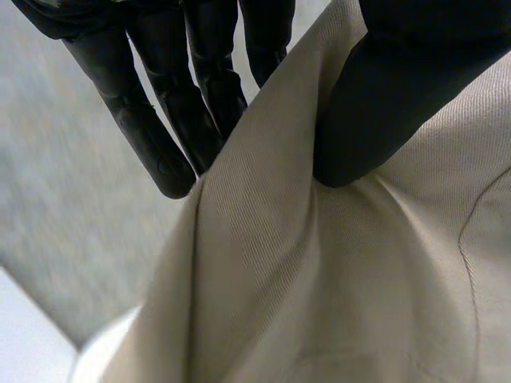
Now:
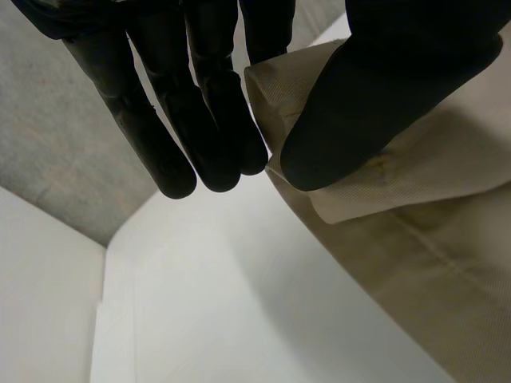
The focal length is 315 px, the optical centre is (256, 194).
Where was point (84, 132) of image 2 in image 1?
[97, 247]
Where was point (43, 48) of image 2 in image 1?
[91, 185]
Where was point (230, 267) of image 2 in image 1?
out of view
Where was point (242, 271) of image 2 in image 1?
out of view
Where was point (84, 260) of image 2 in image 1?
[58, 362]
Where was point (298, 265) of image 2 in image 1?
out of view
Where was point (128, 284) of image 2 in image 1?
out of view
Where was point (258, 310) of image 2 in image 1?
out of view
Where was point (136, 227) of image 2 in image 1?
[115, 336]
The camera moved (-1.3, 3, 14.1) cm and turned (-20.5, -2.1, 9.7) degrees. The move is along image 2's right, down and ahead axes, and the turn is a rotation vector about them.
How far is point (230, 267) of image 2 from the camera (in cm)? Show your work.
In image 1: out of view, so can't triangulate
Estimated depth ≈ 31.7 cm
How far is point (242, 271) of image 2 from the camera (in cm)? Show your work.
In image 1: out of view, so can't triangulate
Estimated depth ≈ 30.2 cm
